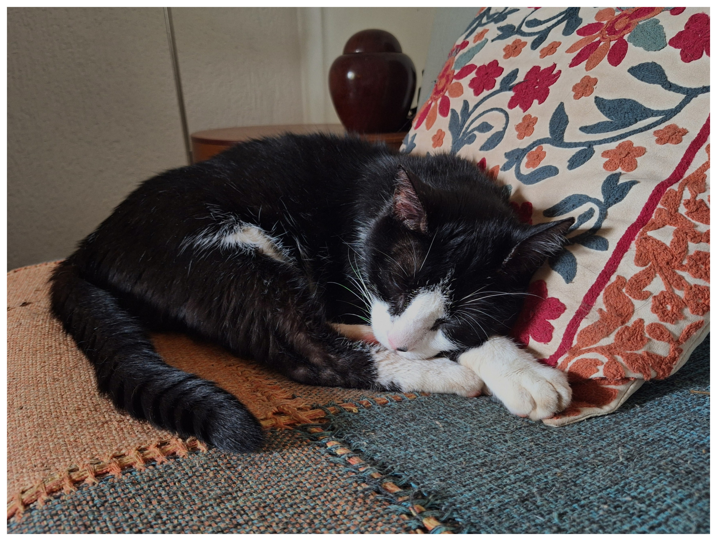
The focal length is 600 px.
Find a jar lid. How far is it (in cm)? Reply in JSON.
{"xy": [372, 42], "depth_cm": 92.4}
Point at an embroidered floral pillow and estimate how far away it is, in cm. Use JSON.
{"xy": [595, 170], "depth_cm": 52.3}
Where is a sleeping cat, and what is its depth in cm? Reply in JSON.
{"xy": [309, 281], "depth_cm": 61.6}
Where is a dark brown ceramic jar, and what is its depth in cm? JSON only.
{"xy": [372, 83], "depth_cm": 89.8}
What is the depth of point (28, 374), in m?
0.528
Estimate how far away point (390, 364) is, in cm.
55.0
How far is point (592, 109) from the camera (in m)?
0.543
